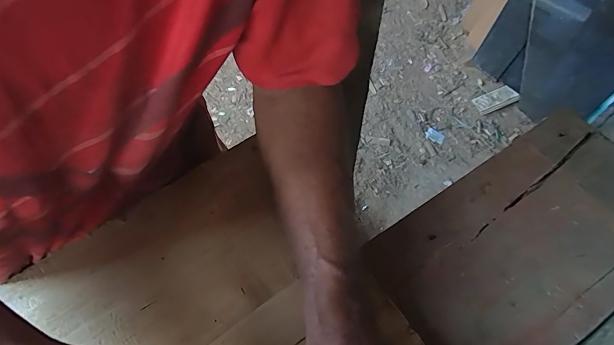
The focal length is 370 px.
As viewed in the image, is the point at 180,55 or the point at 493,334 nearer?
the point at 180,55

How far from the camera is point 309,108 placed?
318mm

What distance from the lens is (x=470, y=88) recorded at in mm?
1584

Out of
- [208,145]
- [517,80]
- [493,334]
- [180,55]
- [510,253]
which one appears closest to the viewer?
[180,55]

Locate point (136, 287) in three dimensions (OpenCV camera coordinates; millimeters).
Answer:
(-154, 104, 333)

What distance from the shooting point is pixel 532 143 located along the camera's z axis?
440 millimetres

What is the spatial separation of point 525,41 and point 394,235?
4.775 ft

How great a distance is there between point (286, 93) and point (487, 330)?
28.3 cm

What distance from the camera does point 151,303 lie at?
325mm

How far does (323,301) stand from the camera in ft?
0.90

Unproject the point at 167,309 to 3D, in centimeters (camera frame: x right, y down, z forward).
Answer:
(-12.2, 12.0, 32.2)

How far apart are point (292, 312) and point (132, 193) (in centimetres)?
17.7

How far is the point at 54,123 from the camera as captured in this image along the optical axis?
20.2 centimetres

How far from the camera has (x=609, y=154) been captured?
17.04 inches

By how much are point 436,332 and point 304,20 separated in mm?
290

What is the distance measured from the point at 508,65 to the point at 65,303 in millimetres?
1700

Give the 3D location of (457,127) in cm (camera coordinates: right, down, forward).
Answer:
(59.9, -18.1, 150.6)

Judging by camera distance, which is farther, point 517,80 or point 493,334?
point 517,80

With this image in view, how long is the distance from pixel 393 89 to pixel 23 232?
58.27 inches

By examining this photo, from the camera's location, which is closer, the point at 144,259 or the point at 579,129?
the point at 144,259

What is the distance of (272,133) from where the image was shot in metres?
0.34

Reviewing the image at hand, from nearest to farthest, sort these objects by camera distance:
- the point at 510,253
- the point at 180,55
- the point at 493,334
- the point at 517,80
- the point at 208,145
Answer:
the point at 180,55 < the point at 493,334 < the point at 510,253 < the point at 208,145 < the point at 517,80

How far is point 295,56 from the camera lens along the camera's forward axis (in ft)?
0.95
